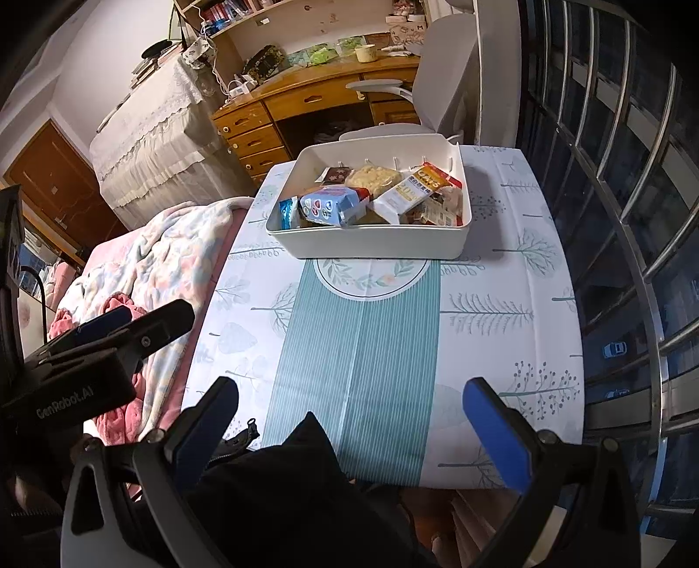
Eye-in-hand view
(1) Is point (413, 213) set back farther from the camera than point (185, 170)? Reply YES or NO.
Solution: NO
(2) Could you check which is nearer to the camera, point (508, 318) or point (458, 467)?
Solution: point (458, 467)
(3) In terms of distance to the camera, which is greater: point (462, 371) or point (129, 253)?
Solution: point (129, 253)
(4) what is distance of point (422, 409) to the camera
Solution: about 0.316 metres
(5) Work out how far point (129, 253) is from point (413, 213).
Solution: about 1.253 metres
